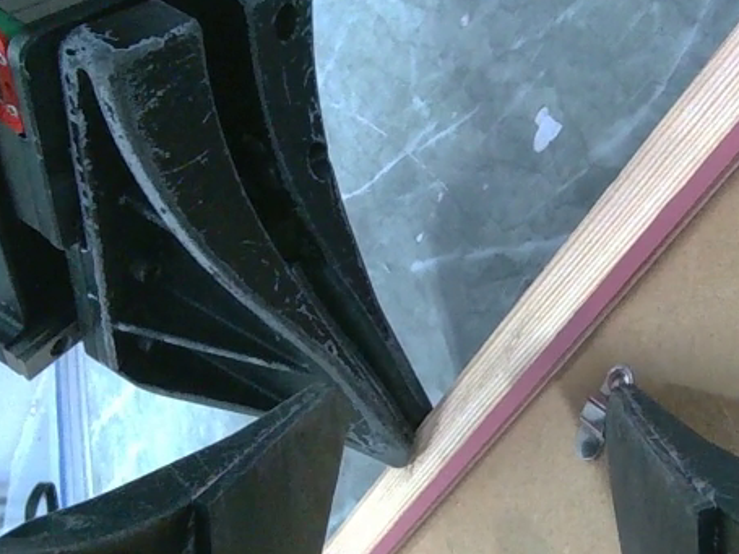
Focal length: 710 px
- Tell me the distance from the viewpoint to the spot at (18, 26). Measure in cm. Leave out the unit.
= 12.6
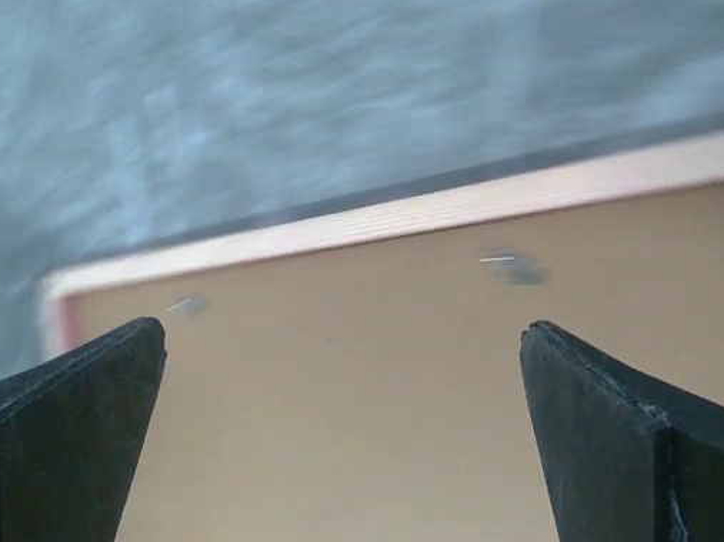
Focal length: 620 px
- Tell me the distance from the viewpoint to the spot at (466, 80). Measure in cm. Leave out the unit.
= 27.6
